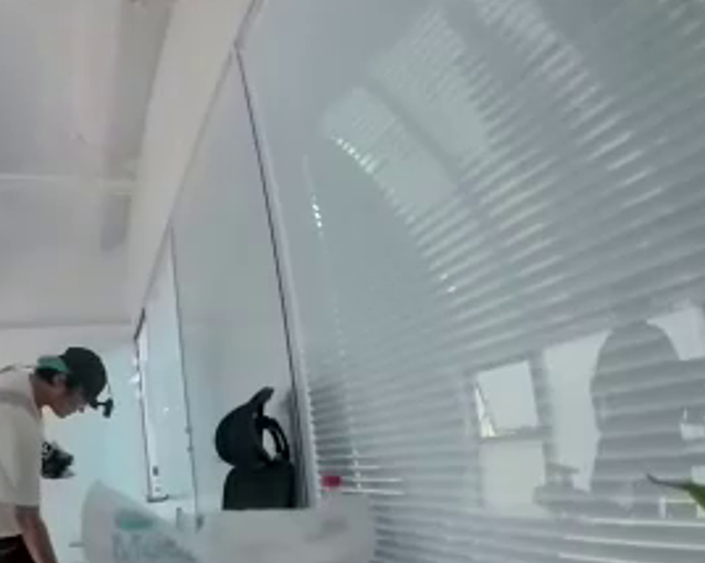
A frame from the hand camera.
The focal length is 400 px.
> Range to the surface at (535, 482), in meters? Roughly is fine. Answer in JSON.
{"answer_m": 0.47}
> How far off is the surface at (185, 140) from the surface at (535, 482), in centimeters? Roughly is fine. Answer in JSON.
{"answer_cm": 198}
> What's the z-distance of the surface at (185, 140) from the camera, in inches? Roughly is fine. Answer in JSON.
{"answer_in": 74}
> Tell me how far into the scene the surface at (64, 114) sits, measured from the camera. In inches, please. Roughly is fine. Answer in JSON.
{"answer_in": 95}
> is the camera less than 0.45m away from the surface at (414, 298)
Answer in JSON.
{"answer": false}
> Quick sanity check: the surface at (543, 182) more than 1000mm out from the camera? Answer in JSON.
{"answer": false}
